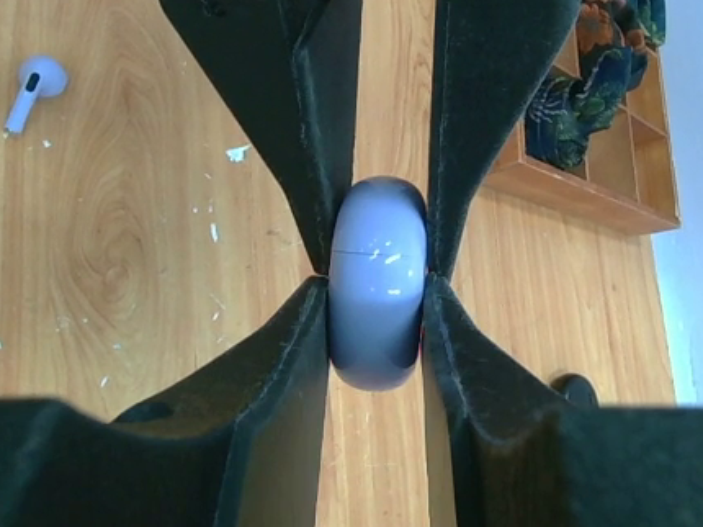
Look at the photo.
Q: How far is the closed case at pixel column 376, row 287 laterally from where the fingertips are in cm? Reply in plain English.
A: Seen from the wrist camera, the closed case at pixel column 376, row 287 is offset from the fingertips by 0.1 cm right.
